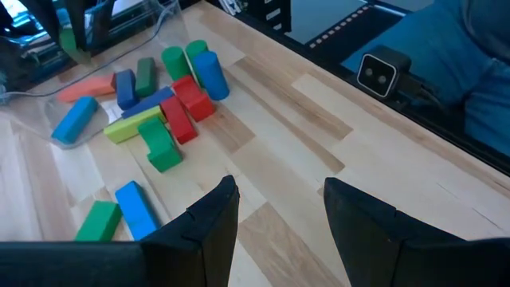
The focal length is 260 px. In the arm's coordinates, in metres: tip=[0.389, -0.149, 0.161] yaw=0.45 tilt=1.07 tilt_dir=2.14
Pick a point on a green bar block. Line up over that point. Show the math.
Green bar block: pixel (98, 228)
Spot straight below the gripper: (306, 278)
Error right in the picture ≈ -0.201 m
Error up in the picture ≈ 0.048 m
Picture right, in the arm's axes = (cos(yaw), sin(yaw)) = (cos(0.45), sin(0.45)) = (0.900, 0.435)
Picture up, in the arm's axes = (-sin(yaw), cos(yaw)) = (-0.435, 0.900)
Move = error right * picture right + error up * picture up = -0.201 * (0.900, 0.435) + 0.048 * (-0.435, 0.900) = (-0.202, -0.044) m
New position = tip + move = (0.389, -0.149) + (-0.202, -0.044) = (0.187, -0.193) m
Distance to move = sqrt((-0.202)^2 + (-0.044)^2) = 0.207 m
Lined up already (within 0.02 m)? 0.207 >= 0.02, so no
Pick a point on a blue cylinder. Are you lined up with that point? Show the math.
Blue cylinder: pixel (209, 72)
Spot straight below the gripper: (306, 278)
Error right in the picture ≈ -0.088 m
Error up in the picture ≈ 0.222 m
Picture right, in the arm's axes = (cos(yaw), sin(yaw)) = (cos(0.45), sin(0.45)) = (0.900, 0.435)
Picture up, in the arm's axes = (-sin(yaw), cos(yaw)) = (-0.435, 0.900)
Move = error right * picture right + error up * picture up = -0.088 * (0.900, 0.435) + 0.222 * (-0.435, 0.900) = (-0.176, 0.162) m
New position = tip + move = (0.389, -0.149) + (-0.176, 0.162) = (0.213, 0.013) m
Distance to move = sqrt((-0.176)^2 + 0.162^2) = 0.239 m
Lined up (within 0.02 m)? 0.239 >= 0.02, so no
